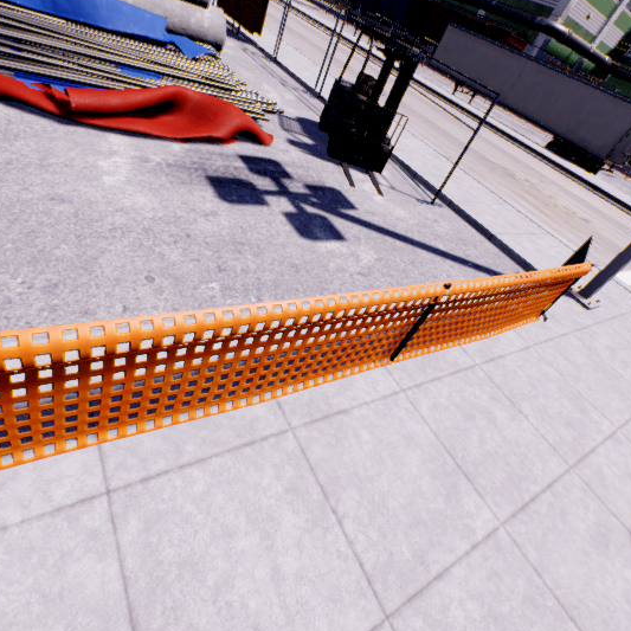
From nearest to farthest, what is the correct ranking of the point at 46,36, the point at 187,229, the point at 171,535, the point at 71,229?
the point at 171,535
the point at 71,229
the point at 187,229
the point at 46,36

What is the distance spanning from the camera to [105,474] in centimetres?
223

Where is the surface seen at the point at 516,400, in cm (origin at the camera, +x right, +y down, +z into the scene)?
(215, 91, 415)

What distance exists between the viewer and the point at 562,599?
9.01ft

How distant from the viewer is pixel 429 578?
2508mm

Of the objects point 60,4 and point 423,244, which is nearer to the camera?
point 423,244

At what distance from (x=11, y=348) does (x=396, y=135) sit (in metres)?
11.6

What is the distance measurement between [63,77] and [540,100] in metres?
26.1

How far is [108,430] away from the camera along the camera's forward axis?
7.67 feet

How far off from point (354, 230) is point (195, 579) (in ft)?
16.4

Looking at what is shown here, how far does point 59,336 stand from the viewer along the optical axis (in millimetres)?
1625

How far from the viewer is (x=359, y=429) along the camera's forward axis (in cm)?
313

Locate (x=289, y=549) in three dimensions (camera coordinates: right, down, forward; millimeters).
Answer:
(-159, 1406, 2318)

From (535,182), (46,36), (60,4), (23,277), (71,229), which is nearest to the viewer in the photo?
(23,277)

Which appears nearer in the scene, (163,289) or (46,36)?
(163,289)

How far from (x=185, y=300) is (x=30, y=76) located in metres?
5.26

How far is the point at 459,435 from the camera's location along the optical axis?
11.5 ft

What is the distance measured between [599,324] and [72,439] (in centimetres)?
744

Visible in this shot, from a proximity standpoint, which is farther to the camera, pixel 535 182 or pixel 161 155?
pixel 535 182

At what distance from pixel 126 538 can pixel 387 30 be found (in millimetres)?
55165

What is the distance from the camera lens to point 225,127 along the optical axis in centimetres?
640

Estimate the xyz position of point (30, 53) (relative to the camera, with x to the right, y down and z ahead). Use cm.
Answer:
(-486, -446, 619)

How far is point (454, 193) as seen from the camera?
891cm
